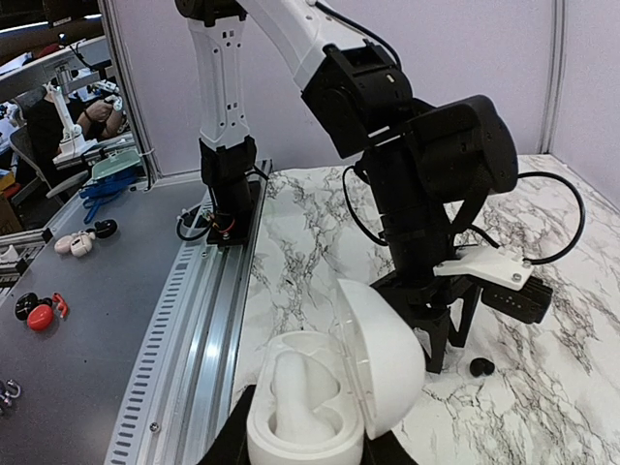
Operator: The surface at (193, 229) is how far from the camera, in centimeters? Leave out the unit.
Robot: 56.6
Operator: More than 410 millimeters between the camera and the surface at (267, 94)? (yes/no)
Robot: yes
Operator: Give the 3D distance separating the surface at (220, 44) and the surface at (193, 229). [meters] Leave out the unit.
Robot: 0.319
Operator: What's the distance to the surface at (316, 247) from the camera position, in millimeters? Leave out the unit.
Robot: 483
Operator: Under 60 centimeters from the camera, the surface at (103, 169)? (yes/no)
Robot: no
